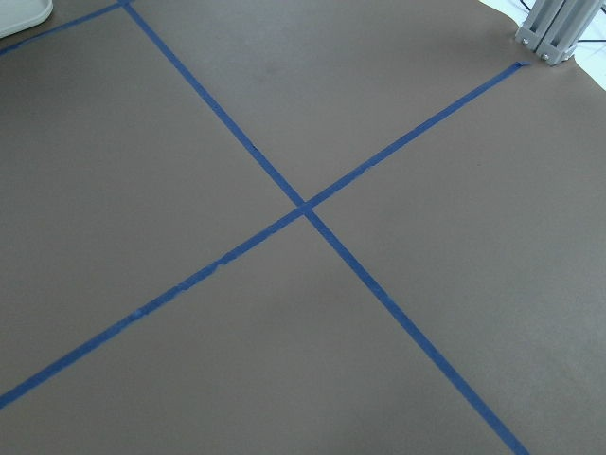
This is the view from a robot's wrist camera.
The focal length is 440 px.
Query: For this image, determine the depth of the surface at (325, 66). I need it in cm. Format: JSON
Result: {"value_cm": 54.0}
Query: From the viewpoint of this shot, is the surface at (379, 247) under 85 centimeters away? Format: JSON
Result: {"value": true}
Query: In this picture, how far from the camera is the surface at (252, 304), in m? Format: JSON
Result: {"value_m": 0.395}
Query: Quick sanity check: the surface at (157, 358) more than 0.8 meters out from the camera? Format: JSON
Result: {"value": false}
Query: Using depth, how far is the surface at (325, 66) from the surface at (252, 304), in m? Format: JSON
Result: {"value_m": 0.313}
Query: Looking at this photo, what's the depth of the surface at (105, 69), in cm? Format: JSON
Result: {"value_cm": 52.8}
